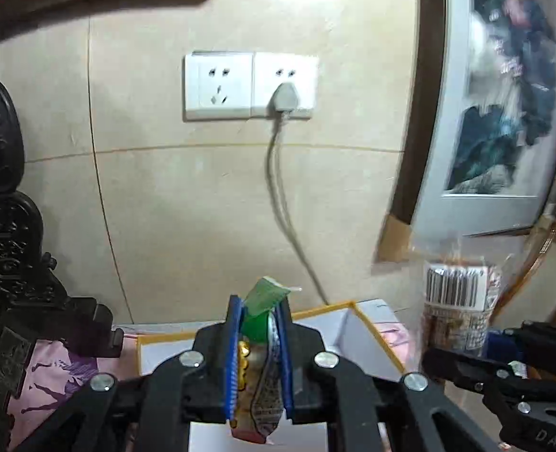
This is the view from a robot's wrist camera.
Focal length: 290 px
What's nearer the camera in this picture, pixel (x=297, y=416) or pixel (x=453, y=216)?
pixel (x=297, y=416)
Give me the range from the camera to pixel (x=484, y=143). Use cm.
46.2
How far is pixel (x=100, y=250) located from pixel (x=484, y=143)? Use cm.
72.6
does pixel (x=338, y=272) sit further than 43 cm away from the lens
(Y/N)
Y
